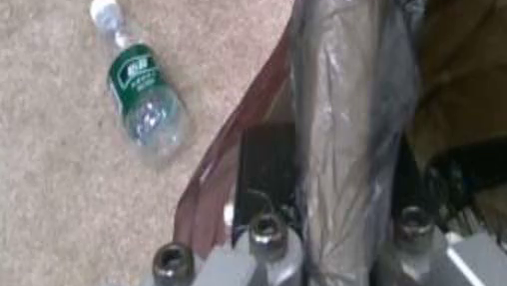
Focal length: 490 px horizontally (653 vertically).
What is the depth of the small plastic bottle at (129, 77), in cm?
51.7
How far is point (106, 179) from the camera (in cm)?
56.6
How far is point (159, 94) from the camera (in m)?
0.538
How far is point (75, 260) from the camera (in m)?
0.531
